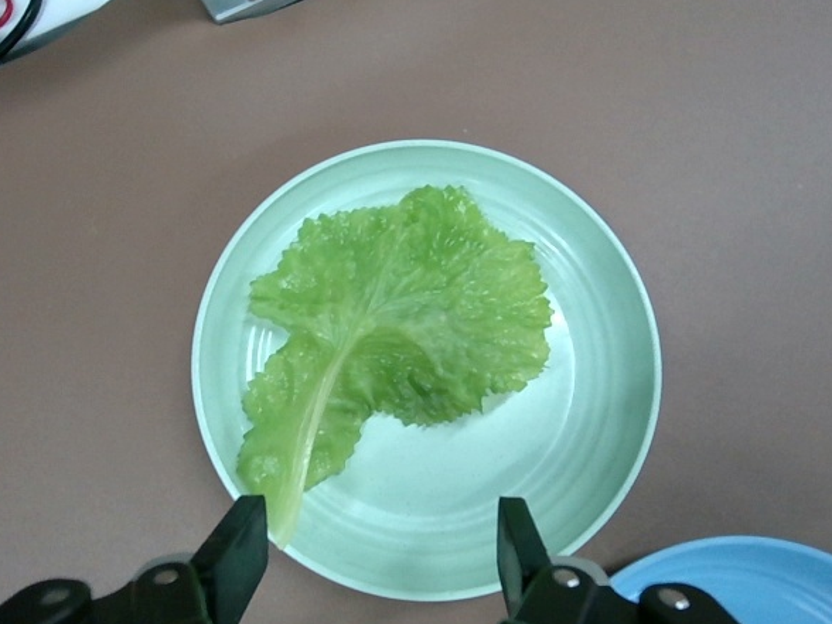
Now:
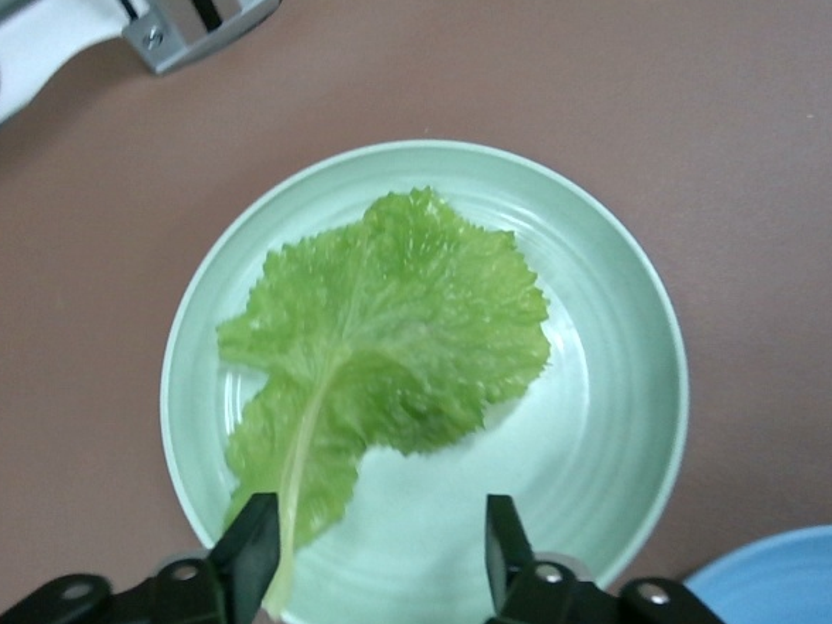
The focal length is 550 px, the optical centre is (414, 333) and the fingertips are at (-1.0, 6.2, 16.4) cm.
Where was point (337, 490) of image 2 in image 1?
[341, 445]
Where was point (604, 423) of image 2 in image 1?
[581, 425]
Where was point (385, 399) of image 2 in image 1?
[394, 372]
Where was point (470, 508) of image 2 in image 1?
[455, 480]
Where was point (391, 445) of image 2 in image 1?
[394, 413]
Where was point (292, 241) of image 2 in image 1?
[328, 212]
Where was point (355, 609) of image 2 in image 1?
[344, 550]
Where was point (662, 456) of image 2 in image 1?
[627, 461]
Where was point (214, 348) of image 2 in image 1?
[244, 300]
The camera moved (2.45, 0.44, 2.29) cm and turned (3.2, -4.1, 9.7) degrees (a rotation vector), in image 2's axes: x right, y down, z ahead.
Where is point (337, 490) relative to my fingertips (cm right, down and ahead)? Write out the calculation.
In image 1: (341, 445)
Lens distortion: small
Without the rotation = (341, 445) rotated by (-3.2, 4.1, -9.7) degrees = (402, 484)
Shift in x = 402 - 337 = 65 px
Pixels from centre = 402 - 414 = -12 px
Depth = (focal length * move right - pixels from centre * move ahead) / shift = (550 * 2.45 - (-12) * 2.29) / 65 = (1347.5 - (-27.48)) / 65 = 1374.98 / 65 = 21.2 cm
Right of the camera = (x - centre x) * depth / focal length = (337 - 414) * 21.2 / 550 = -3.0 cm
Down from the camera = (y - centre y) * depth / focal length = (490 - 333) * 21.2 / 550 = 6.1 cm
From the fingertips = (right, down, depth) - fingertips = (-3.0, 6.1, 21.2) - (-1.0, 6.2, 16.4) = (-2.0, -0.1, 4.8) cm
Would the fingertips close on that exact spot? no
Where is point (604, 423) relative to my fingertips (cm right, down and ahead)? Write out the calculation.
In image 1: (581, 425)
Lens distortion: small
Without the rotation = (581, 425) rotated by (-3.2, 4.1, -9.7) degrees = (643, 426)
Shift in x = 643 - 604 = 39 px
Pixels from centre = 643 - 414 = 229 px
Depth = (focal length * move right - pixels from centre * move ahead) / shift = (550 * 2.45 - 229 * 2.29) / 39 = (1347.5 - 524.41) / 39 = 823.09 / 39 = 21.1 cm
Right of the camera = (x - centre x) * depth / focal length = (604 - 414) * 21.1 / 550 = 7.3 cm
Down from the camera = (y - centre y) * depth / focal length = (423 - 333) * 21.1 / 550 = 3.5 cm
From the fingertips = (right, down, depth) - fingertips = (7.3, 3.5, 21.1) - (-1.0, 6.2, 16.4) = (8.3, -2.7, 4.7) cm
Would the fingertips close on that exact spot? no
